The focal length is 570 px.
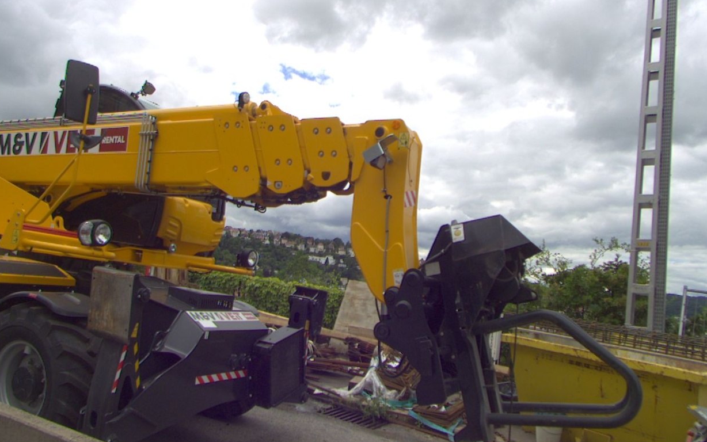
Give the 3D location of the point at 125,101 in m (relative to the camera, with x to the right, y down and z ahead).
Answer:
(-2.20, -1.11, 5.44)

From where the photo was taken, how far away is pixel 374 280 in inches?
146

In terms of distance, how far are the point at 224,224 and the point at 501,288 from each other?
131 inches

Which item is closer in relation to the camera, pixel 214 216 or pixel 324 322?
pixel 324 322

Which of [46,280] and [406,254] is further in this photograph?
[46,280]

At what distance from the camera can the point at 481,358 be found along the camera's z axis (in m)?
3.37

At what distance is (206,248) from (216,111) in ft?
5.45

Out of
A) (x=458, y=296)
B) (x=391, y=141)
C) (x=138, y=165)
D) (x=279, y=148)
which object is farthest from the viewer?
(x=138, y=165)

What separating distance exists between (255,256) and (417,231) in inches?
84.9

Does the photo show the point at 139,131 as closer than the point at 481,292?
No

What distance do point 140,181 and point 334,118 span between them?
5.77 feet

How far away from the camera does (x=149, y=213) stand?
5.09 metres

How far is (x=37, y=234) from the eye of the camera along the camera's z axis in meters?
4.01

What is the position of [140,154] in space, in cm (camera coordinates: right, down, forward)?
(-175, -53, 461)

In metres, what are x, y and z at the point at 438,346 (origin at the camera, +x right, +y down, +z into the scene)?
(0.45, 0.64, 2.98)

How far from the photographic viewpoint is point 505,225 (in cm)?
328

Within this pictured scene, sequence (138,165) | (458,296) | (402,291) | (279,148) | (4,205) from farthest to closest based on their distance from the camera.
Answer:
(4,205) → (138,165) → (279,148) → (458,296) → (402,291)

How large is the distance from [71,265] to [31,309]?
1.20 m

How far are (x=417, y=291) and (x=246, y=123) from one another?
191 centimetres

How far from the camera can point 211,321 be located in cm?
406

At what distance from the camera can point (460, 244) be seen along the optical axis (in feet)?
11.1

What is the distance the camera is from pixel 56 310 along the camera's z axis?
350 cm

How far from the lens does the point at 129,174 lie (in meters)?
4.67
